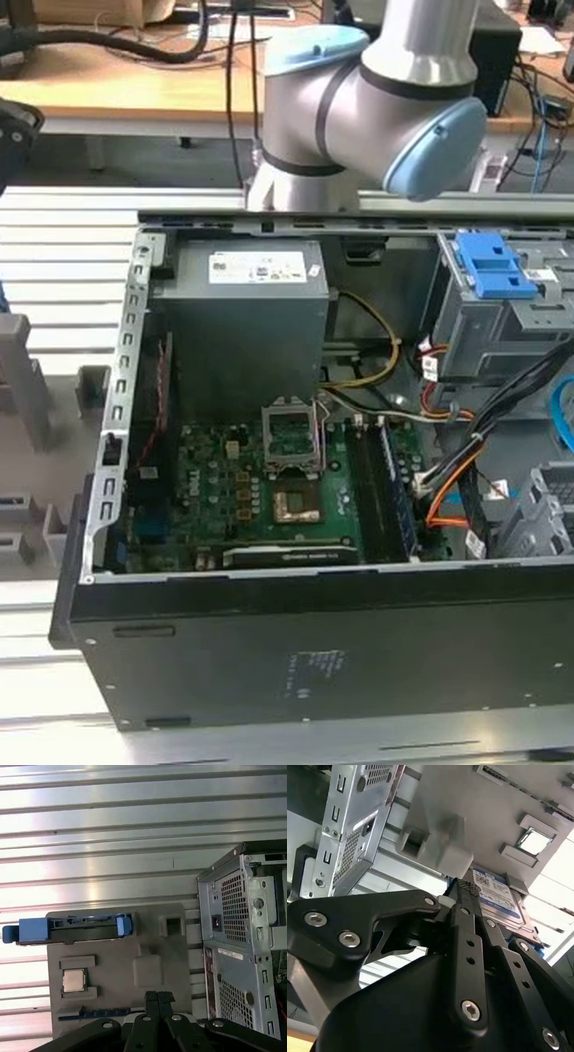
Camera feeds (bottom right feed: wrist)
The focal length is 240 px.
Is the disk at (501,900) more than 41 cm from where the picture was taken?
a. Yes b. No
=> b.
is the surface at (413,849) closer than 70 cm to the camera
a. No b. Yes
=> b.
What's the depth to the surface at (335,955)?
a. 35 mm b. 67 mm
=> b.
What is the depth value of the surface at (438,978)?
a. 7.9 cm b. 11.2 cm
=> a.
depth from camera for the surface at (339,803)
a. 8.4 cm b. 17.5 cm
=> b.
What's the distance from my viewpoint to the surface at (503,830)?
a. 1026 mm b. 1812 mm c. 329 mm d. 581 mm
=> c.
